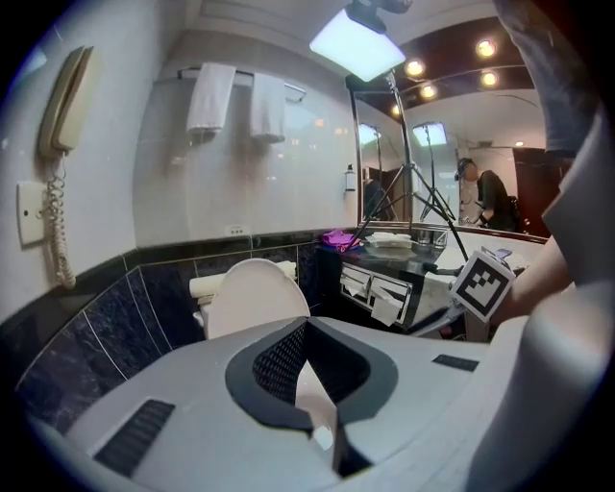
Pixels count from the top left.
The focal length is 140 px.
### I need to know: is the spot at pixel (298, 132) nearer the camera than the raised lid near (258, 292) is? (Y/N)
N.

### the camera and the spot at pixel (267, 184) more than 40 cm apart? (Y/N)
Y.

